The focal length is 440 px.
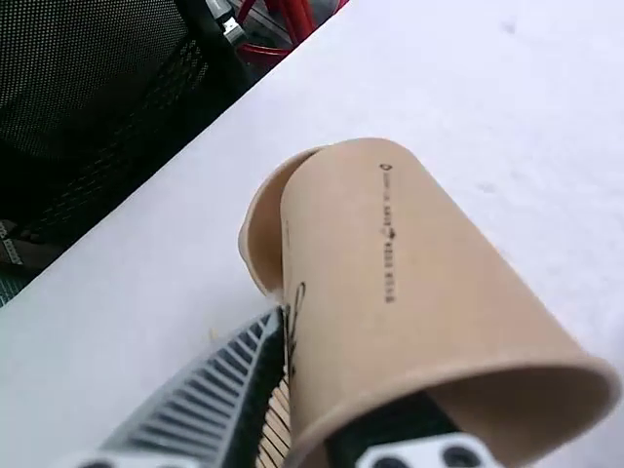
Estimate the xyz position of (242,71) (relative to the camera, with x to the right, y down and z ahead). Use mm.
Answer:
(-118, -274, 740)

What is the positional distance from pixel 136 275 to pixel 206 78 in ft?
1.392

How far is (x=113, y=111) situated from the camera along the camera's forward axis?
2.105 ft

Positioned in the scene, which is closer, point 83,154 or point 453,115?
point 453,115

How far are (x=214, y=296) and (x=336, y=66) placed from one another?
0.258m

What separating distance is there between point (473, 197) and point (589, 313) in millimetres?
116

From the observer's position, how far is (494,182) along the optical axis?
0.354 meters

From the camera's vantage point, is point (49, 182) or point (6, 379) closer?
point (6, 379)

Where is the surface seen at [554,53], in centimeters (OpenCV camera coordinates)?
(20.9, -15.7, 38.3)

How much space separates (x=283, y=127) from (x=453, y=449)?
0.396m

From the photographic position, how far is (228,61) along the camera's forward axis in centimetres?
70.8

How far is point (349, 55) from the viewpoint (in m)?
0.449

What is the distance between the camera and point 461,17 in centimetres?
42.6

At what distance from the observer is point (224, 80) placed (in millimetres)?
743

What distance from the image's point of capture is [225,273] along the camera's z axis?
0.395 meters

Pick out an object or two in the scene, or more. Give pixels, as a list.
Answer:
- paper cup [409, 283]

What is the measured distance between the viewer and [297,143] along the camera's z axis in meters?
0.425
